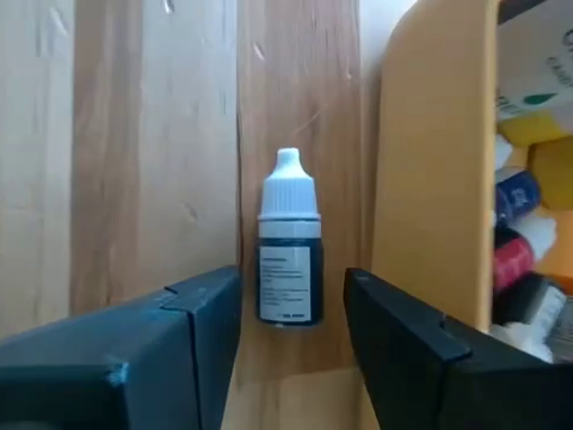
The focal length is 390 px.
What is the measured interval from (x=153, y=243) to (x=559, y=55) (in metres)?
0.110

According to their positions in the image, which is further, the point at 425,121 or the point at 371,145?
the point at 371,145

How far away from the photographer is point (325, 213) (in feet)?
0.406

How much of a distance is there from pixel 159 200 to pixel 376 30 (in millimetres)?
93

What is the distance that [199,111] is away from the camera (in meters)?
0.107

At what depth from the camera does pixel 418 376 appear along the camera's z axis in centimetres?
6.9

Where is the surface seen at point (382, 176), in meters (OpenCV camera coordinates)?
(0.029, -0.012, 0.121)

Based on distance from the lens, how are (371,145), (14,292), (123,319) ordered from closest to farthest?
(123,319)
(14,292)
(371,145)

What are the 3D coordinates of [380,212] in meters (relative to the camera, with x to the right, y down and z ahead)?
(0.028, -0.001, 0.121)

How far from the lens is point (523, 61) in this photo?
0.340ft

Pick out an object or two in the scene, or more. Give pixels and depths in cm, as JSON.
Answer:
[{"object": "orange tray", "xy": [433, 179], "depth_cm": 9.8}]

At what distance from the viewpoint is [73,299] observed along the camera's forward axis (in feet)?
0.300

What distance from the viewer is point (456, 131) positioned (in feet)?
0.300

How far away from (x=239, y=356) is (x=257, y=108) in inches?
2.83

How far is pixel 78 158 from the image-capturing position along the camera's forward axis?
9.3 cm

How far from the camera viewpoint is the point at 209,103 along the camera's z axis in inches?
4.25

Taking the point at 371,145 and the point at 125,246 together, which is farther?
the point at 371,145

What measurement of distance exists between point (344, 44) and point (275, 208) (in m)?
0.064
